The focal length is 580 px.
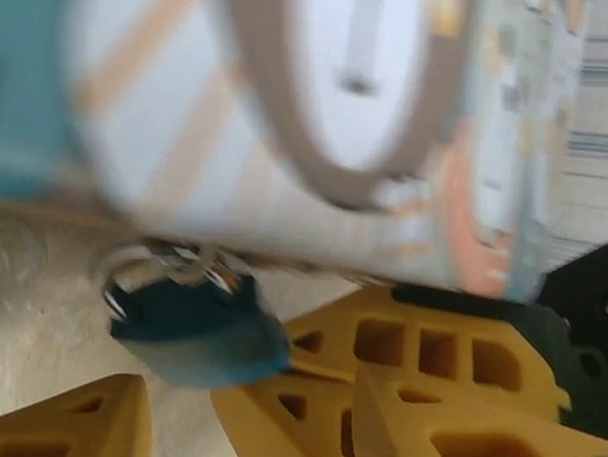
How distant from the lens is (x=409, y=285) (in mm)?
132

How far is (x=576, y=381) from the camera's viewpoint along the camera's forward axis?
0.424 feet

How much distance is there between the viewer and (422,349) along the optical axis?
0.129 meters

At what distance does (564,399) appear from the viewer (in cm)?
12.5

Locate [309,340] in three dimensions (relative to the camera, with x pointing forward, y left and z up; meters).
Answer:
(0.124, -0.001, -0.023)

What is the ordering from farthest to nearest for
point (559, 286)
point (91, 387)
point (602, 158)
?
point (602, 158) > point (559, 286) > point (91, 387)

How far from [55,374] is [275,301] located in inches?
3.19

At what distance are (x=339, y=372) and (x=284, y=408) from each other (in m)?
0.013

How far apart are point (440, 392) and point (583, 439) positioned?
19mm

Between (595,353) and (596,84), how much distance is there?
1.797 ft

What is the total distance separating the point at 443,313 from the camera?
129 millimetres

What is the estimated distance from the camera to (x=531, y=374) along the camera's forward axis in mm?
124

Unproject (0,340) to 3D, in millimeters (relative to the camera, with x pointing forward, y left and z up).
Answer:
(104, 56, -21)

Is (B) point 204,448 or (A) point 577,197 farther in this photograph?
(A) point 577,197

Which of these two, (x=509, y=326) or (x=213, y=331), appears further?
(x=509, y=326)

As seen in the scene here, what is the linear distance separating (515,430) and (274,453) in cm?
5.3

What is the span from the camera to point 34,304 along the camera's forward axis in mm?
109

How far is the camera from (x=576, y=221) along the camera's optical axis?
653 millimetres

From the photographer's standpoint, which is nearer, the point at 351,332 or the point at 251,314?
the point at 251,314

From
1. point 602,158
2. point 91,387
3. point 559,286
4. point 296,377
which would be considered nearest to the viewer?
point 91,387

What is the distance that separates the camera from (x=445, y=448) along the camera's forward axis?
0.076 m

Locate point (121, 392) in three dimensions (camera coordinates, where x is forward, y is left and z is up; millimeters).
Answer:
(82, 26, -23)
